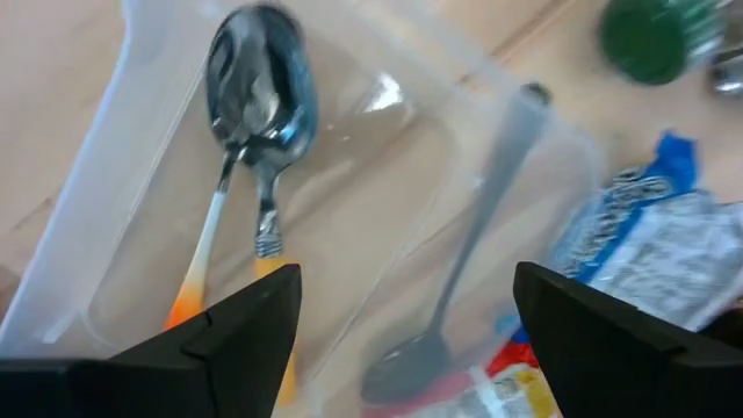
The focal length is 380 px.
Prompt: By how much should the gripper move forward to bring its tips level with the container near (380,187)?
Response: Around 7.9 cm to go.

